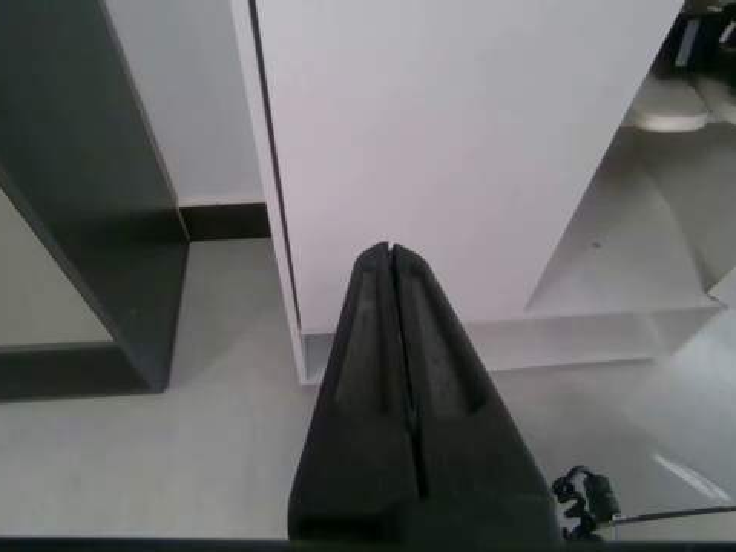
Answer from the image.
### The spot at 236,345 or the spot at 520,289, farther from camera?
the spot at 236,345

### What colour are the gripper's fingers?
The gripper's fingers are black.

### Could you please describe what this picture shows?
The picture shows a dark two-fingered gripper pointing towards a pale cabinet with an open compartment on the right, with a dark-framed piece of furniture on the left and a smooth floor below.

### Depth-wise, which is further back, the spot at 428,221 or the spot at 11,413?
the spot at 11,413

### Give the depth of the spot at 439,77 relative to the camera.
about 29.6 centimeters

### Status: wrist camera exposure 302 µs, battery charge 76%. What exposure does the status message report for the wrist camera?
The reported wrist camera exposure is 302 µs.

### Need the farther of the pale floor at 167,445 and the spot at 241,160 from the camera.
the spot at 241,160

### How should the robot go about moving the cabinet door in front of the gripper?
It should move the door slowly by its free edge, without forcing it or scraping its surface.

